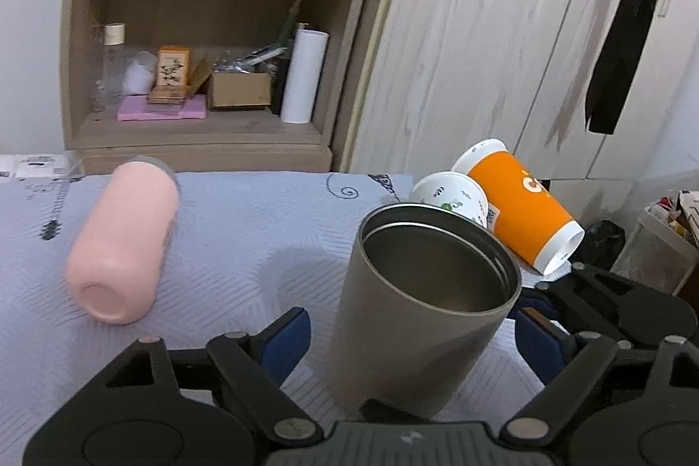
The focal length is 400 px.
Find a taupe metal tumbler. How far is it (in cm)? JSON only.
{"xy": [431, 285], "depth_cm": 19.8}
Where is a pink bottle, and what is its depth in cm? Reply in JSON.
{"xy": [116, 256], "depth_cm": 16.6}
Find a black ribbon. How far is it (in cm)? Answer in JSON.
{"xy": [620, 54], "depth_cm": 66.6}
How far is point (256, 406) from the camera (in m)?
0.065
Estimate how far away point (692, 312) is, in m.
0.151
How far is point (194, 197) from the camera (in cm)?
30.7
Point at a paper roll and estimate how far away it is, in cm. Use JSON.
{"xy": [310, 43], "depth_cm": 62.6}
